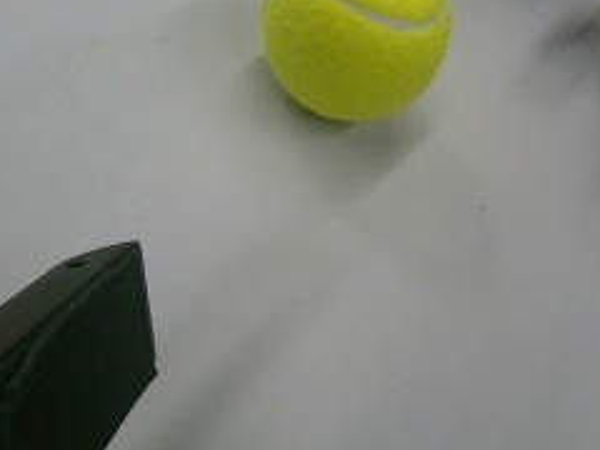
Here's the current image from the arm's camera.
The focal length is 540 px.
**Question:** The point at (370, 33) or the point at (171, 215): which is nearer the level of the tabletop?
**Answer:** point at (171, 215)

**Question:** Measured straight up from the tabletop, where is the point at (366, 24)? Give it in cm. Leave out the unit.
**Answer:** 5.4

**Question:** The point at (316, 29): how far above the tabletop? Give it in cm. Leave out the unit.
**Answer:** 4.7

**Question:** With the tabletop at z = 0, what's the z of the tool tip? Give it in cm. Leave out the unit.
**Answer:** 6.5

